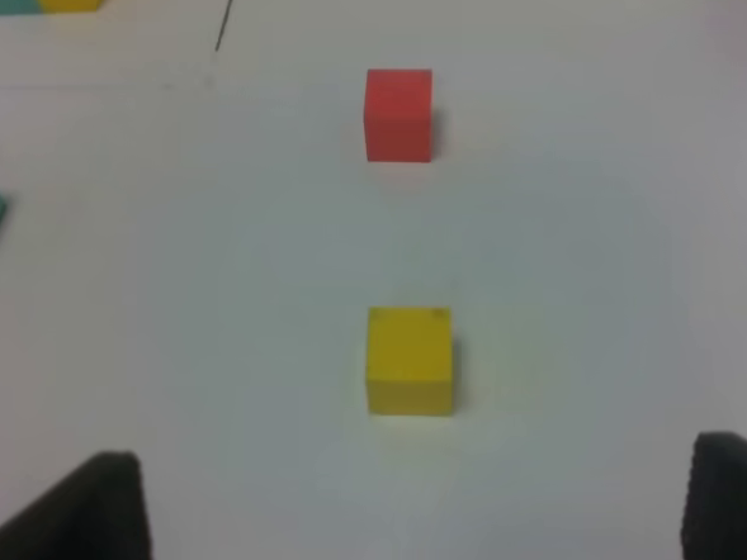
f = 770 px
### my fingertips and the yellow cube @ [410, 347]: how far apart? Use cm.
23.7

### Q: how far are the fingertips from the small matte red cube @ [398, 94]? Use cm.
36.5

